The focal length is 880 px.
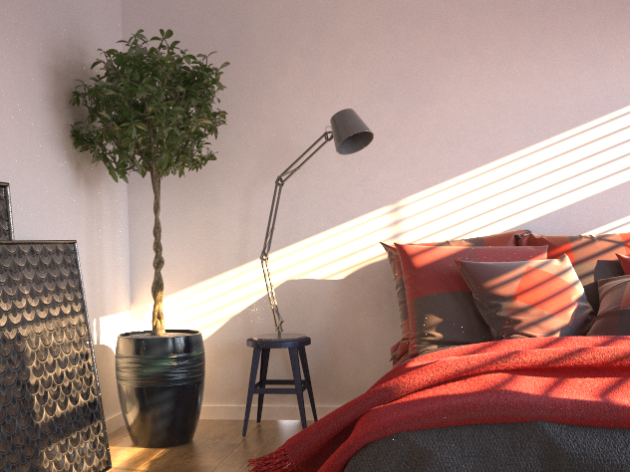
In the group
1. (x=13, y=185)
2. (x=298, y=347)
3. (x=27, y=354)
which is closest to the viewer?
(x=27, y=354)

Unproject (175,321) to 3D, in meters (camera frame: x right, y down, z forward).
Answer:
(-0.78, 0.48, 4.96)

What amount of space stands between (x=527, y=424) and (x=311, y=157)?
103 inches

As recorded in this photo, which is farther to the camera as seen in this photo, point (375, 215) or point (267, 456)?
point (375, 215)

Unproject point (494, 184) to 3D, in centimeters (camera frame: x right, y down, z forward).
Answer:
(95, -27, 468)

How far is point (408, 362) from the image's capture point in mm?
3158

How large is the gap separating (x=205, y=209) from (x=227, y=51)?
2.87 feet

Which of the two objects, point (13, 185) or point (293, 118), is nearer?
point (13, 185)

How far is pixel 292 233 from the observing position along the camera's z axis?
4850 millimetres

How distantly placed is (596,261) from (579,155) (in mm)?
670

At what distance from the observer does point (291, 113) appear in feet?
15.9

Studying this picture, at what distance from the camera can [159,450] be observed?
420 cm

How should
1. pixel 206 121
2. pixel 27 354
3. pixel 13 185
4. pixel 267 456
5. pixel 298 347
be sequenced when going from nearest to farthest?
pixel 267 456
pixel 27 354
pixel 13 185
pixel 206 121
pixel 298 347

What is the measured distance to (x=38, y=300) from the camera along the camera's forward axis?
11.5ft

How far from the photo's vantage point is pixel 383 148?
15.7 feet

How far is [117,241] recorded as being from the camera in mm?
4831

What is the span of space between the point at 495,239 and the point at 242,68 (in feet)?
5.47

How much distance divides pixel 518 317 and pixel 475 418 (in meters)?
1.34

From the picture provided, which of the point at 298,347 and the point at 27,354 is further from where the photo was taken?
the point at 298,347

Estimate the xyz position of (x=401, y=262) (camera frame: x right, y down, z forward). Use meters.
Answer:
(0.41, 0.13, 4.24)

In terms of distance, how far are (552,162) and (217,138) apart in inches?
71.3

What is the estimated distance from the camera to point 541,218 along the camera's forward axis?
15.2 ft

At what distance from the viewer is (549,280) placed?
3.94 metres
